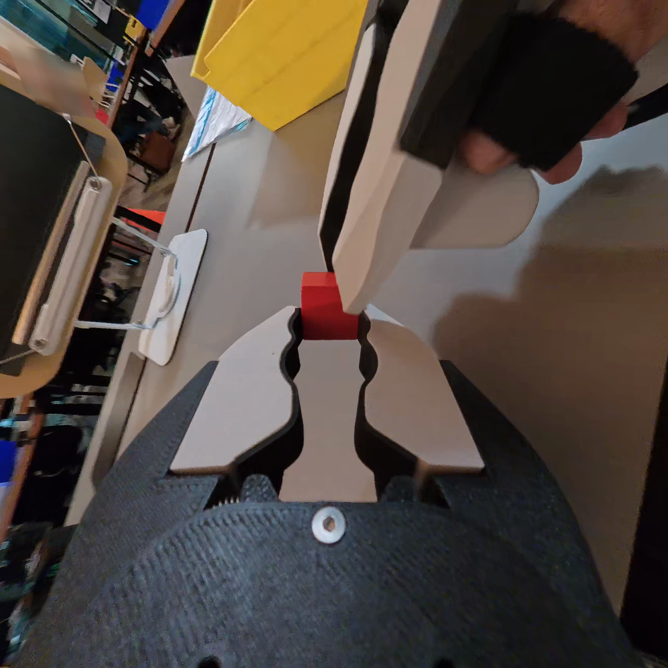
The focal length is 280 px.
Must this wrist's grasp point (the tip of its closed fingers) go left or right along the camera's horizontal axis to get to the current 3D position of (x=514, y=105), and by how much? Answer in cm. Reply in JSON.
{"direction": "right", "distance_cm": 4.4}

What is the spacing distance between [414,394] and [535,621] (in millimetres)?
48

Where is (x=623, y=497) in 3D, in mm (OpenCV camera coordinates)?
(114, 64, 111)

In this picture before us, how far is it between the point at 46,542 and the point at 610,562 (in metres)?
0.703

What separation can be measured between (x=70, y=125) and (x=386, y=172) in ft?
1.382

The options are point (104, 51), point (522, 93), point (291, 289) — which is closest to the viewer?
point (522, 93)

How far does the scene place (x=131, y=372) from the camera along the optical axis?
0.527m

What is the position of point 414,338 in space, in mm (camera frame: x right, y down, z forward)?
(30, 2, 105)

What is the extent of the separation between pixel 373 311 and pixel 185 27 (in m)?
2.741

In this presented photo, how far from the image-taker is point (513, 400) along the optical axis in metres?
0.141

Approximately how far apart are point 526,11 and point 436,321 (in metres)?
0.132

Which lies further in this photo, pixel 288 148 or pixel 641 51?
pixel 288 148

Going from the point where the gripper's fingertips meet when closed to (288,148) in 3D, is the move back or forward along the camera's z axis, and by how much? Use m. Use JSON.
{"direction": "forward", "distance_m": 0.200}

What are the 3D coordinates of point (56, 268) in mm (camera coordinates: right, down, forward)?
(-317, -75, 320)

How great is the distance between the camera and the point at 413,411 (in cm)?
7.6

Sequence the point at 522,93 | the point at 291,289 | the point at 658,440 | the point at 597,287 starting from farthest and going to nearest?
the point at 291,289, the point at 597,287, the point at 658,440, the point at 522,93

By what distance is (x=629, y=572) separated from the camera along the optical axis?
0.345 ft

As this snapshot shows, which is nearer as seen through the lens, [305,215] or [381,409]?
[381,409]

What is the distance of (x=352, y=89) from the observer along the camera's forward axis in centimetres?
11.3

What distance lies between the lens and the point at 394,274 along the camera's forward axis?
0.669 feet

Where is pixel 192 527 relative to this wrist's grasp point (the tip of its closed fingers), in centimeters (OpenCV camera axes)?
(-2.4, 4.4, -9.5)

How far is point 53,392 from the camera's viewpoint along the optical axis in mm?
1486

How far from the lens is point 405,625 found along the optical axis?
0.129 feet

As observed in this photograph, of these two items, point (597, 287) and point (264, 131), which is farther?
point (264, 131)

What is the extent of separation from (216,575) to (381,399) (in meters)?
0.052

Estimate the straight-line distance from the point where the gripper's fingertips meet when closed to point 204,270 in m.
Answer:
0.349

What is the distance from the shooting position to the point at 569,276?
0.138 metres
